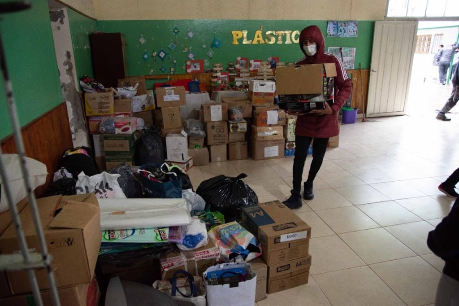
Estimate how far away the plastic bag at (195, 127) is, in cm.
402.7
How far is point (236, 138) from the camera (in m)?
4.15
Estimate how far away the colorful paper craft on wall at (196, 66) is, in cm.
554.7
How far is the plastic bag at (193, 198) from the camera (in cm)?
228.7
